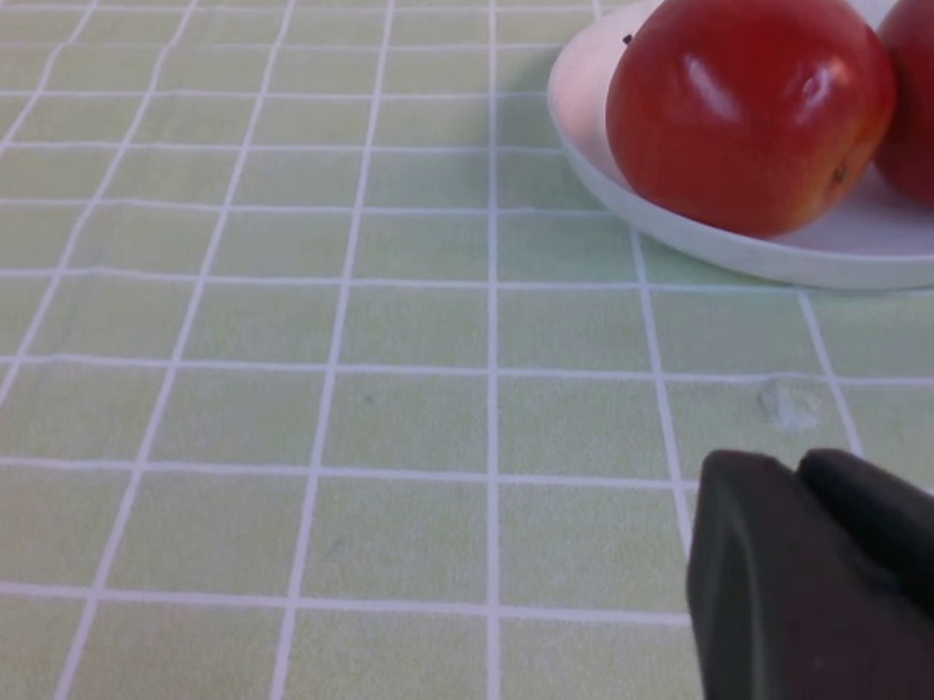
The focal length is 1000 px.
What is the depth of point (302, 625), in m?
0.238
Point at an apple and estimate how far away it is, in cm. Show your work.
Position in the image: (754, 90)
Opposite edges: (626, 49), (874, 148)
Span in pixels = √((874 − 626)² + (148 − 49)²) = 267 px
Real span ≈ 7.9 cm
Depth = focal length × real span / span in pixels = 1000 × 7.9 / 267 = 29.6 cm
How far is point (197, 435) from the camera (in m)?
0.284
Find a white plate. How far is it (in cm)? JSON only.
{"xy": [873, 242], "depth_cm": 32.8}
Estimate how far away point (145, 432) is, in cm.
28.6
